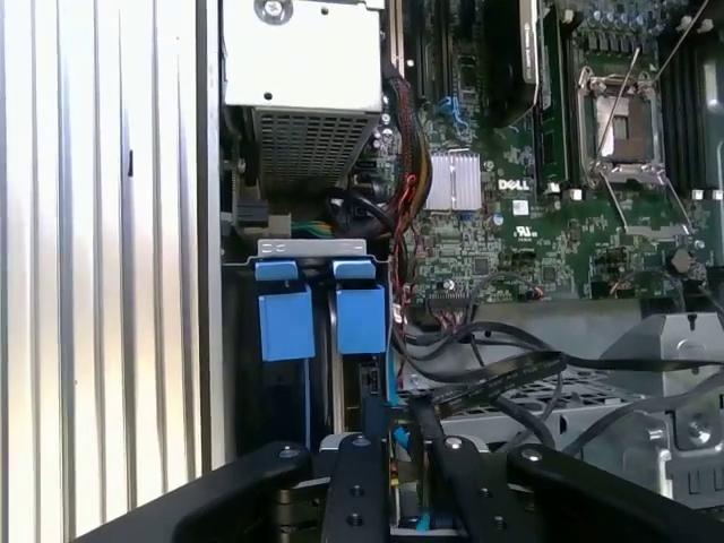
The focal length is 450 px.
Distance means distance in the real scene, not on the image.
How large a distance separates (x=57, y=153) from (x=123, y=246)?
0.077m

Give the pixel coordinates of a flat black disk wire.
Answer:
(499, 378)

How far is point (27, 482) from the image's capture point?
29.0 centimetres

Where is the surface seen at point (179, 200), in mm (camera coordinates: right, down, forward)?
(-129, -55, 317)

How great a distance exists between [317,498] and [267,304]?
9.4 cm

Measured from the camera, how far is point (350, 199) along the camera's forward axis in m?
0.256

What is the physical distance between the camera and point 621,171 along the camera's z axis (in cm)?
36.2

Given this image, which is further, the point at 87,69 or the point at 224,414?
the point at 87,69

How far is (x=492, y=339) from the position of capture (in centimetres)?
35.2

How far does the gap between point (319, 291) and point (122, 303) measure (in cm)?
18.9

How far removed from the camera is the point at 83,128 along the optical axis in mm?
307

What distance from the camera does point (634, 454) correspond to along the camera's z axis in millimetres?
223

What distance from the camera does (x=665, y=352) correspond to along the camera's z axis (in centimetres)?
27.6

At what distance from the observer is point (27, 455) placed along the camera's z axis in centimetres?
29.0

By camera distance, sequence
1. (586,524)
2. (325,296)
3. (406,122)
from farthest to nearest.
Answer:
(406,122)
(325,296)
(586,524)

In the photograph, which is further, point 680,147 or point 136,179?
point 680,147

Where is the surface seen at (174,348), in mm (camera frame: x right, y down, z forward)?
(-130, 50, 312)

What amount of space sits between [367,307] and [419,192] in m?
0.109
